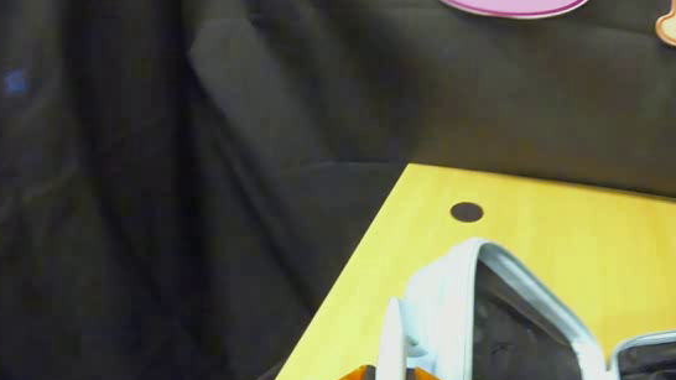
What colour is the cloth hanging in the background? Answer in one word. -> Black
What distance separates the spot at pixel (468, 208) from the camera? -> Approx. 603 mm
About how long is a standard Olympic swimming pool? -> 50 metres
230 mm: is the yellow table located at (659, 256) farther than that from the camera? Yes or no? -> Yes
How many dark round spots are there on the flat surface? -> There is one dark round spot on the surface.
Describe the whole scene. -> A yellow tabletop stands in front of a dark cloth backdrop. A pale object with a rounded rim and dark panels is at the bottom, next to a white pointed part with bits of orange. Parts of a pink shape and an orange-edged shape show along the top edge.
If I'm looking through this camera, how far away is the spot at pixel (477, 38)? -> Approx. 522 mm
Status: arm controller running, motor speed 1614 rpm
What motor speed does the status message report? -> 1614 rpm
